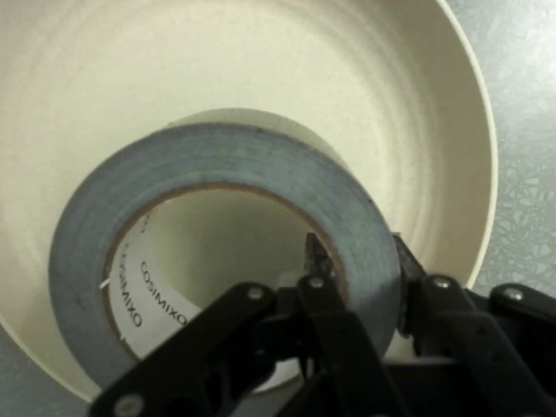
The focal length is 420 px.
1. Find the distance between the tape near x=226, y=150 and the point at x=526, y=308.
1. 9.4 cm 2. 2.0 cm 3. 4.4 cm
1.
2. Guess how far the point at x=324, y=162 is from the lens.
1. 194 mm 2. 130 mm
2.
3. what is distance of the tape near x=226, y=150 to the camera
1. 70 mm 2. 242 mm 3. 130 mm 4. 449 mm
3.
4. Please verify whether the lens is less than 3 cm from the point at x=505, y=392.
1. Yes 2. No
2.
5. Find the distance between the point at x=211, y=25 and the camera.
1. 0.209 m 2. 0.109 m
1.
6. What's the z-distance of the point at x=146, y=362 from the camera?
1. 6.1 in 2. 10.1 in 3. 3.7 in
3.
